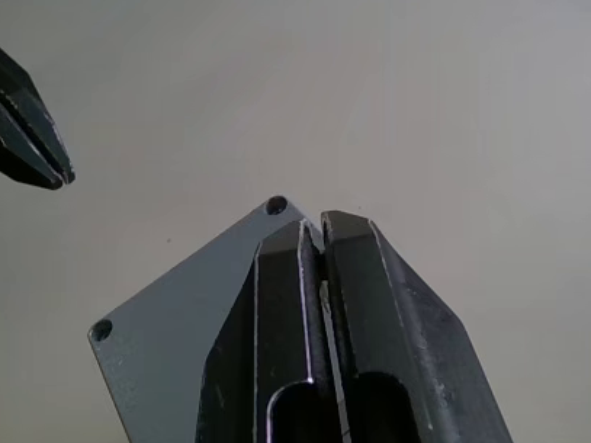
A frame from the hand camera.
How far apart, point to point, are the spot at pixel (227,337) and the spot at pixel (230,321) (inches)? ~0.1 inches
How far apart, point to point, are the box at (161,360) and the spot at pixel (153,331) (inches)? ~0.4 inches
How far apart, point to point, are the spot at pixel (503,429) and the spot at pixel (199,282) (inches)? ~4.5 inches
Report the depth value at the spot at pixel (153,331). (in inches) ~6.6 inches
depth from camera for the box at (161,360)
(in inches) ~6.4 inches
